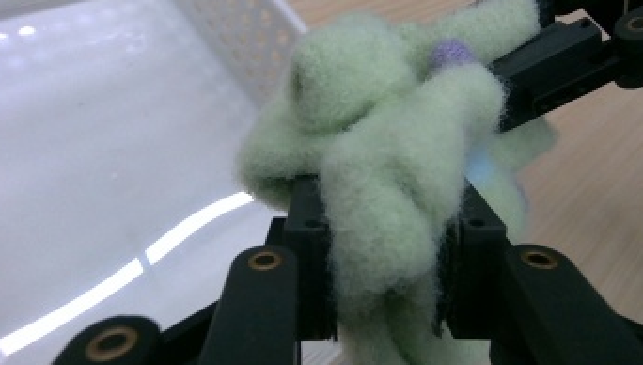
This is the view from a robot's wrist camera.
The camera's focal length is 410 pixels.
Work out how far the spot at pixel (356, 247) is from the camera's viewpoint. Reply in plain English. I'd say 2.8 inches.
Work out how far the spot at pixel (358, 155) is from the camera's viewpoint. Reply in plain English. I'd say 2.9 inches.
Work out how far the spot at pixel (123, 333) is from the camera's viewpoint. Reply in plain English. I'd say 2.3 inches.
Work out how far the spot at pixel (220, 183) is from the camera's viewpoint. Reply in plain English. I'd say 9.7 inches.
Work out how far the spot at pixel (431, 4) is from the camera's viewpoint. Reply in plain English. I'd say 14.7 inches.
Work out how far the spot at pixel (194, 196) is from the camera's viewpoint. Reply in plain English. I'd say 9.4 inches.
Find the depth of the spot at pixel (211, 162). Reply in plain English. Estimated at 9.8 inches.
